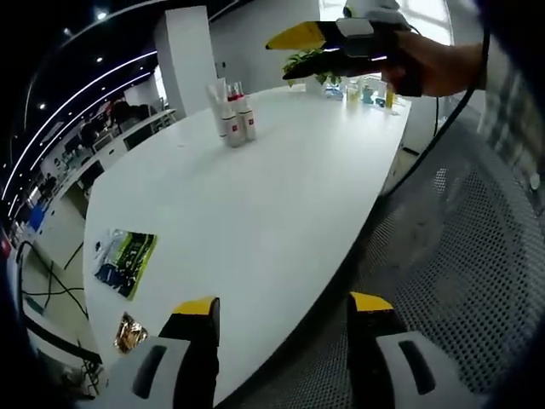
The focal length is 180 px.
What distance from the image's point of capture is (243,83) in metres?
2.600

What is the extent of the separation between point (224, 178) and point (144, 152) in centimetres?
58.5

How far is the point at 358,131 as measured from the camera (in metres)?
0.443

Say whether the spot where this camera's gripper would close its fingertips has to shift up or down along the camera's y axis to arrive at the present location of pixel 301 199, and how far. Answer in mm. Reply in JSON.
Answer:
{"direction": "up", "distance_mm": 74}

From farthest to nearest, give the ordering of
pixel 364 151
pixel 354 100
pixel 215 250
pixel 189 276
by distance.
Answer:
pixel 354 100, pixel 364 151, pixel 215 250, pixel 189 276

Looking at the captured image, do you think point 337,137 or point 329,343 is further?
point 337,137

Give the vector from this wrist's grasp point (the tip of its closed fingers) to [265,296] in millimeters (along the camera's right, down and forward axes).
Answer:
(-13, 34, 48)

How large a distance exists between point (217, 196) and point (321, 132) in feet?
1.071

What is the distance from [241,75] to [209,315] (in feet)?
11.903

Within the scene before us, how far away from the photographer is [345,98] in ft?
2.556

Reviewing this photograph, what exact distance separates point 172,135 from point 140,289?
743 mm

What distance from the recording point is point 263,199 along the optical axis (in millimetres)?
274

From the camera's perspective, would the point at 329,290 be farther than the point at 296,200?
No

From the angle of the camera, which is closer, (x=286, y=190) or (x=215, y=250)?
(x=215, y=250)

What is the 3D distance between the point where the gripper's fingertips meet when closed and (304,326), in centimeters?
6.9

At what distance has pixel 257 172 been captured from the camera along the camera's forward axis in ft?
1.080

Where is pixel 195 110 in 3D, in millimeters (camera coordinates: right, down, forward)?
(-1300, -1607, 2178)

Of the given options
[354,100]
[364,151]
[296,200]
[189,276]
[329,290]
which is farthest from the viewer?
[354,100]

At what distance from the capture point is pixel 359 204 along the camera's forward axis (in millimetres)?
248

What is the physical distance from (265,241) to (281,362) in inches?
5.61

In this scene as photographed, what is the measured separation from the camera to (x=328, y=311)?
161mm

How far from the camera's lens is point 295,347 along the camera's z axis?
138 millimetres

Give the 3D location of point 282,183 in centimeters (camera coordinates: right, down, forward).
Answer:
(0.3, -5.4, 29.8)

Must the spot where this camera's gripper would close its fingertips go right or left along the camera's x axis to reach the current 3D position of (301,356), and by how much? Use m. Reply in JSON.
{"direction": "right", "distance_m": 0.022}

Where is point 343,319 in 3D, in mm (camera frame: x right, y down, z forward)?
(63, 104, 150)

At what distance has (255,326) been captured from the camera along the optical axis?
0.496 feet

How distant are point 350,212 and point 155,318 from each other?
29.5 cm
